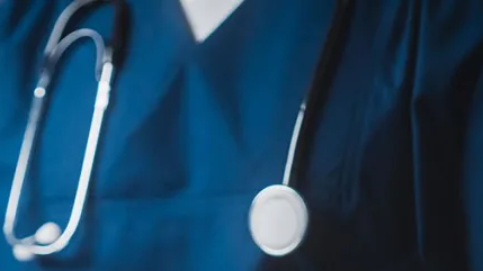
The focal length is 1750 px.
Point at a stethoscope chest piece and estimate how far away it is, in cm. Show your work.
Pixel: (277, 220)
Opposite edges: (277, 186), (277, 255)
Size in the image = 255 - 186 = 69 px
Actual size ≈ 4.3 cm
Depth = focal length * actual size / size in the image = 1750 * 4.3 / 69 = 109.1 cm
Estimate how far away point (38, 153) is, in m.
1.21
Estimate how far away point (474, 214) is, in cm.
105.9
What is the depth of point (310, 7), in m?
1.15
